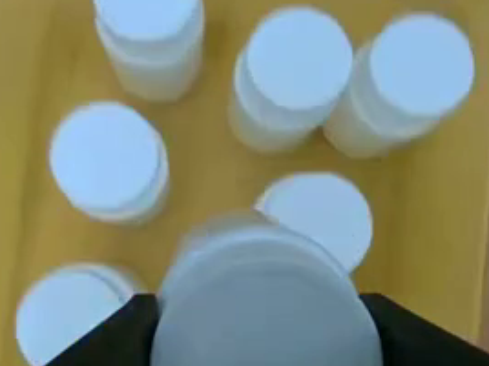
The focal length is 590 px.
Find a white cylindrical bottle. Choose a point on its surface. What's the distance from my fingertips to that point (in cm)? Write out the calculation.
Where the fingertips would meet: at (265, 324), depth ~ 11.0 cm
White cylindrical bottle: at (411, 84), depth ~ 19.5 cm
Forward = object depth - fingertip depth = 19.5 - 11.0 = 8.5 cm
Right of the fingertips ~ 5.6 cm
Down from the fingertips ~ -6.4 cm
Straight-line distance = sqrt(forward**2 + right**2 + down**2) = sqrt(8.5**2 + 5.6**2 + (-6.4)**2) = 12.0 cm
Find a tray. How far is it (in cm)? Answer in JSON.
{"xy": [13, 232], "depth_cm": 26.0}
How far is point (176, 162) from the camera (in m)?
0.264
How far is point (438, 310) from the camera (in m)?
0.215
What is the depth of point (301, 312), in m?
0.086
